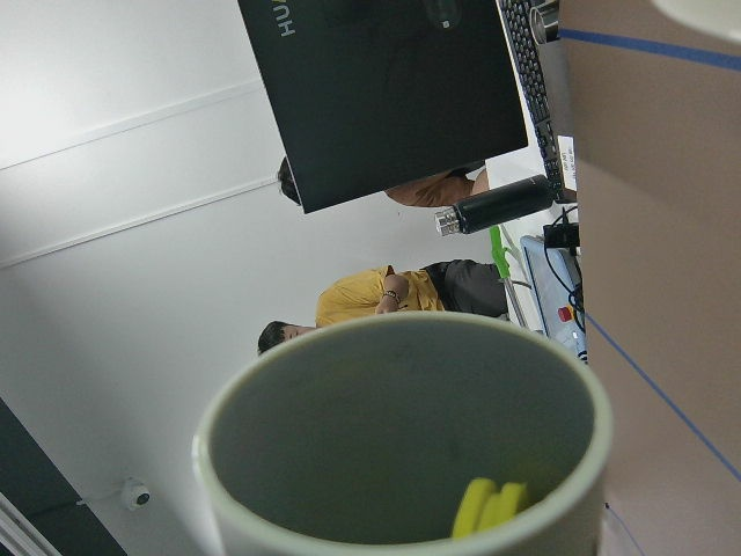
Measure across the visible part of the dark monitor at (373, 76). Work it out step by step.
Real size ≈ 31.3 cm
Endpoints: (272, 107), (504, 37)
Size in the image = √((504 - 272)² + (107 - 37)²) = 242 px
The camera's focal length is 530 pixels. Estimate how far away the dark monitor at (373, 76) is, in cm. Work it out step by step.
Distance from the camera = focal length · real size / size in the image = 530 · 31.3 / 242 = 68.5 cm
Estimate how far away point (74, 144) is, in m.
2.375
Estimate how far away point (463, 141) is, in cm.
70.7
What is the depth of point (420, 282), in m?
2.106
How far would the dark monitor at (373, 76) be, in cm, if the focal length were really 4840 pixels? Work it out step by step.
Distance from the camera = focal length · real size / size in the image = 4840 · 31.3 / 242 = 626.0 cm
